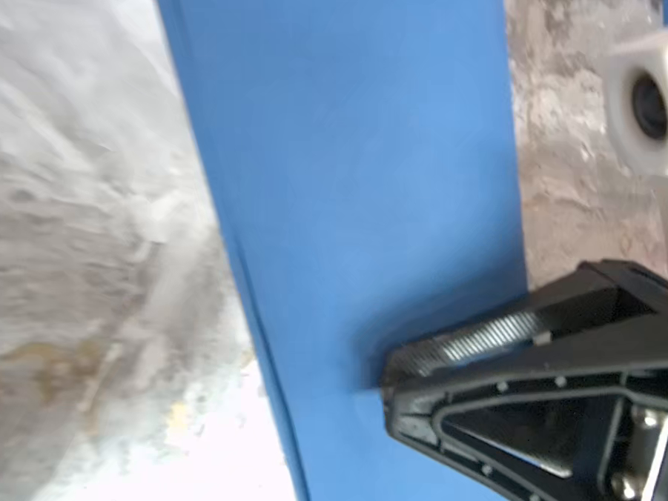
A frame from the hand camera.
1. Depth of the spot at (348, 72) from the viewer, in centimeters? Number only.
14.0
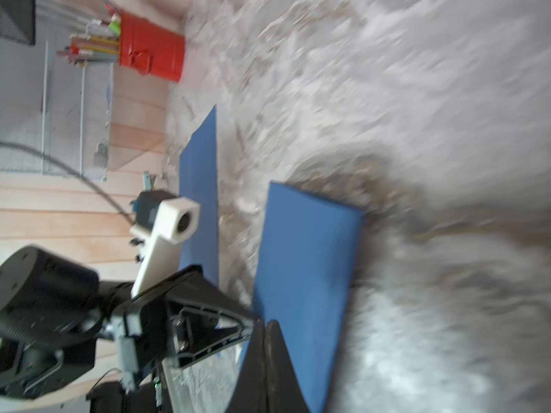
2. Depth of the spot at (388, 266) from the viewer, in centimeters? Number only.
11.3
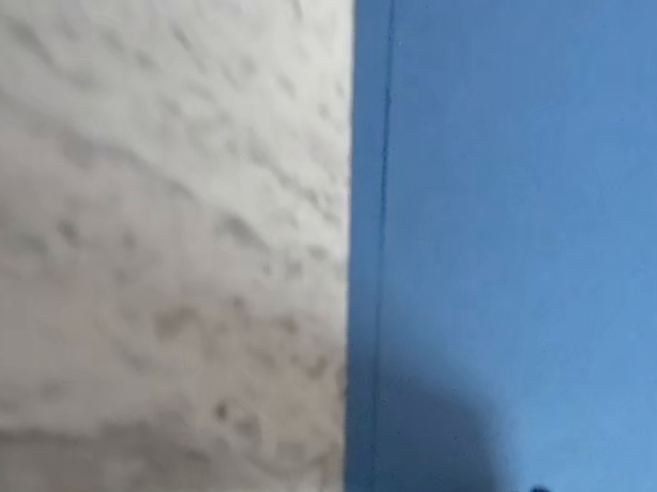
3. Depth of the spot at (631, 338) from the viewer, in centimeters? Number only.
10.7
